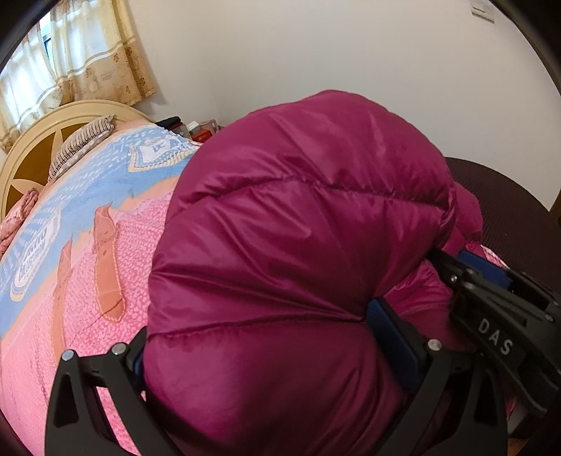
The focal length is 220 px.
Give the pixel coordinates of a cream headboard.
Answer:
(31, 147)

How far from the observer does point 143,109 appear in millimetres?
1257

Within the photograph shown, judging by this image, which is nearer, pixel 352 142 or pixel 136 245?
pixel 352 142

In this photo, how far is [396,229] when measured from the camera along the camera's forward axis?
9.0cm

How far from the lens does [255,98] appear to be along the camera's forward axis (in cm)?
119.7

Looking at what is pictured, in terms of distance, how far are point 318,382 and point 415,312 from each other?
0.073 metres

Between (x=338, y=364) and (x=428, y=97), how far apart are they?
84.4 cm

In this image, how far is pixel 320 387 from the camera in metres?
0.061

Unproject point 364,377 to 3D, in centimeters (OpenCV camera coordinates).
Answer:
(3.6, 5.7, 6.5)

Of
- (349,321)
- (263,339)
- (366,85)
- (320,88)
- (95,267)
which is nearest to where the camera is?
(263,339)

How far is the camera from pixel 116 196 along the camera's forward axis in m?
0.304

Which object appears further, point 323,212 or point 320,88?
point 320,88

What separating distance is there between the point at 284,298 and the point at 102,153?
3.119 ft

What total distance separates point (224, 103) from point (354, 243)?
5.993 ft

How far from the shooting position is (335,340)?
0.075m

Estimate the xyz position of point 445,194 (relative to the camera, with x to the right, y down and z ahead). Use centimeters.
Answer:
(10.4, -2.4, 9.5)

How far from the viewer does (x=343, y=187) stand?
0.087 metres

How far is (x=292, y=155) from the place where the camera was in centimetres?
8.8
